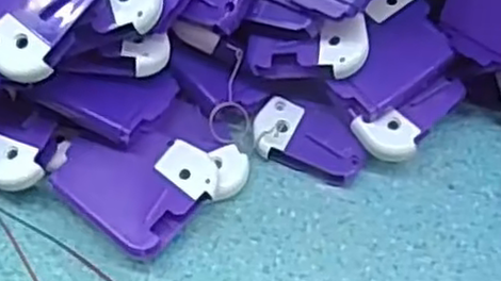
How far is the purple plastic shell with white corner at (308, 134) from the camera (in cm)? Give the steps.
Opposite edges: (253, 120), (365, 157)
True span ≈ 5.5 cm
Apparent span = √((365 − 253)² + (157 − 120)²) = 118 px
Focal length ≈ 750 px
Depth = focal length × true span / apparent span = 750 × 5.5 / 118 = 35.0 cm
